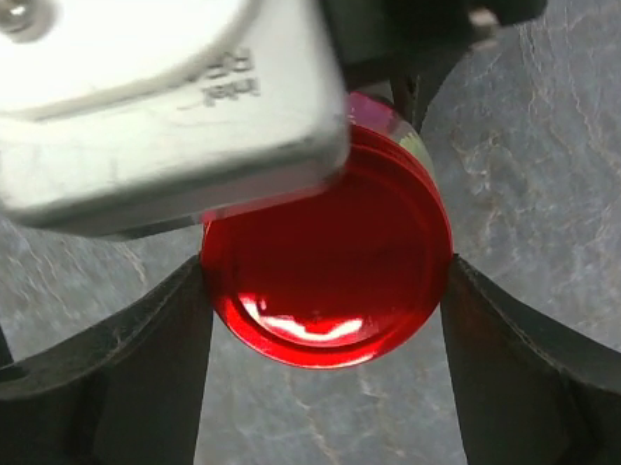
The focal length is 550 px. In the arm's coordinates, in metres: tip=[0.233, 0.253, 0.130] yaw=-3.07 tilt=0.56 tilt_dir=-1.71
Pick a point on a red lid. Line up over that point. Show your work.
Red lid: pixel (325, 279)
Going straight down, the gripper lands at: (329, 269)
Offset right in the image: about -0.003 m
Offset up in the image: about 0.004 m
Image right, in the arm's axes = (cos(yaw), sin(yaw)) = (cos(-3.07), sin(-3.07)) = (-0.997, -0.072)
Image up, in the arm's axes = (-sin(yaw), cos(yaw)) = (0.072, -0.997)
Move = offset right * image right + offset up * image up = -0.003 * (-0.997, -0.072) + 0.004 * (0.072, -0.997) = (0.003, -0.004) m
New position = tip + move = (0.233, 0.253) + (0.003, -0.004) = (0.236, 0.249) m
Length of the move = sqrt(0.003^2 + (-0.004)^2) = 0.005 m
Lined up before moving (within 0.02 m)? 0.005 < 0.02, so yes
